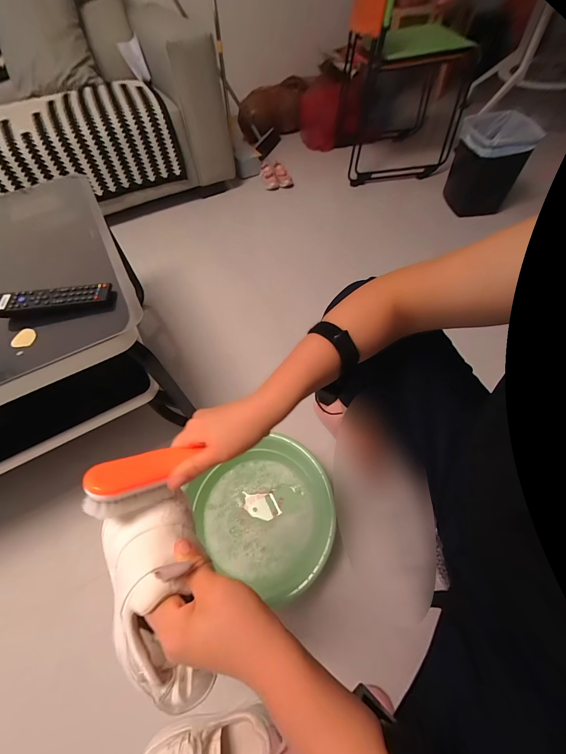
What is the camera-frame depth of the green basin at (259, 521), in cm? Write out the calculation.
Edges: (218, 464), (296, 598)
Real size parallel to the image plane ≈ 36.1 cm
Size in pixels = √((296 - 218)² + (598 - 464)²) = 155 px
Focal length ≈ 300 px
Distance = focal length · real size / size in pixels = 300 · 36.1 / 155 = 69.9 cm
